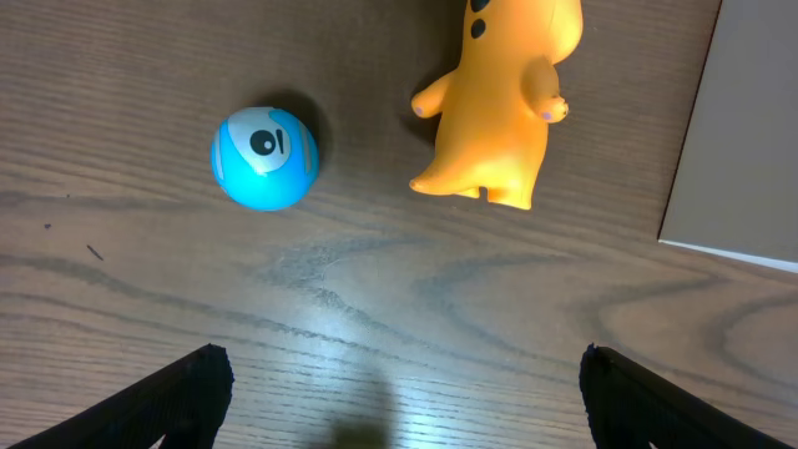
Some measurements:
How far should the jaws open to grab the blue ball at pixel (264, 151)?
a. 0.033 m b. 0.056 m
b
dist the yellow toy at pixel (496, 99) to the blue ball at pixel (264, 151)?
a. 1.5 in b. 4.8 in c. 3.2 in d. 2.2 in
b
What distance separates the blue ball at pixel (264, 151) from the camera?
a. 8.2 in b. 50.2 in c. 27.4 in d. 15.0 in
a
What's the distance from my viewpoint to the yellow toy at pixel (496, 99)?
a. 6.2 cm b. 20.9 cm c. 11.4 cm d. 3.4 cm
b
